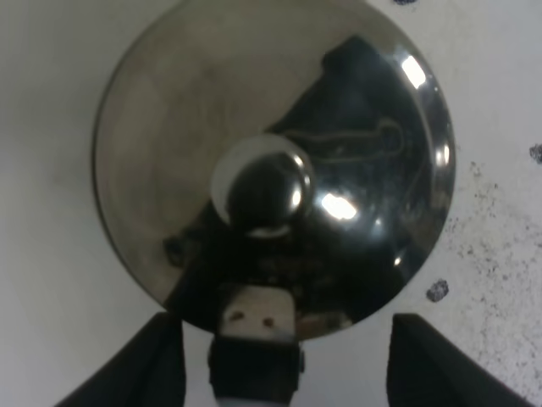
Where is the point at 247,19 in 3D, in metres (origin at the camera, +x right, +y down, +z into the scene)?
(-0.005, -0.035, 0.096)

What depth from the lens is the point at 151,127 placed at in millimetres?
97

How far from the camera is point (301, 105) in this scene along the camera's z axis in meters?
0.095

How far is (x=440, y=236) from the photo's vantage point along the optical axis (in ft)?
0.634

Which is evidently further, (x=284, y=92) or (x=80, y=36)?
(x=80, y=36)

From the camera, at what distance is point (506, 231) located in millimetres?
192

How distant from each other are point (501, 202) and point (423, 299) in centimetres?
4.6

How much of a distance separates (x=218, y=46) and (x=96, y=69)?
0.392ft

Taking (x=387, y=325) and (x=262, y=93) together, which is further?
(x=387, y=325)

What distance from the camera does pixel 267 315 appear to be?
101 mm

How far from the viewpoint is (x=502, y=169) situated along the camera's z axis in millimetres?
190

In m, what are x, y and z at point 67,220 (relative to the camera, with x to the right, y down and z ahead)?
(-0.082, 0.005, 0.204)

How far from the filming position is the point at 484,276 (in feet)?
0.636

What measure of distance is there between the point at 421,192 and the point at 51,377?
17.6 centimetres

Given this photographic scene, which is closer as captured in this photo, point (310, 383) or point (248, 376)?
point (248, 376)

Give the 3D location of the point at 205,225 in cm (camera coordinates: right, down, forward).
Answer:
(-1.3, 0.3, 9.7)

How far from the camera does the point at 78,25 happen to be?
19.7 centimetres

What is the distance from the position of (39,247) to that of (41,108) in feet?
0.178

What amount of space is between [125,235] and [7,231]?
129mm

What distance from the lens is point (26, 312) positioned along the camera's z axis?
0.685ft

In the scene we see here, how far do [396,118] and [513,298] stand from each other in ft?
0.410
